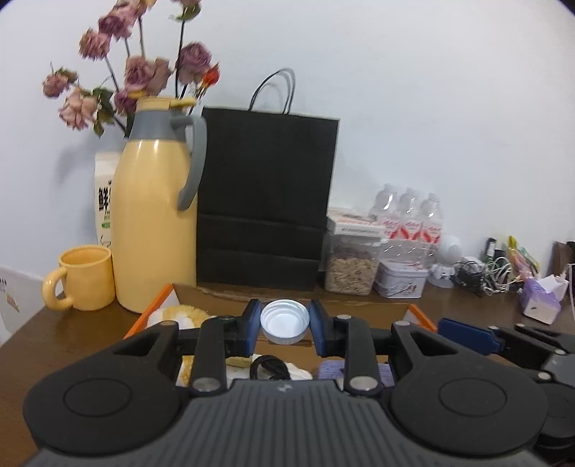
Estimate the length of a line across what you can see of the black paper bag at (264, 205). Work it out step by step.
True span ~ 32.8 cm
Opposite edges: (259, 287), (271, 112)
Span in the image = sqrt((271 - 259)**2 + (287 - 112)**2) = 175 px
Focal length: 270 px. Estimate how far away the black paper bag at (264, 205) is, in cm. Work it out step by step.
Depth = focal length * true span / span in the image = 270 * 32.8 / 175 = 50.6 cm
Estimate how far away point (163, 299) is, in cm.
28.5
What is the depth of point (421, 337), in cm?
8.4
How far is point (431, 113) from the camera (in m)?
0.553
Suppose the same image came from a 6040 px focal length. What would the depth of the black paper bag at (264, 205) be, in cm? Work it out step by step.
Depth = focal length * true span / span in the image = 6040 * 32.8 / 175 = 1132.1 cm
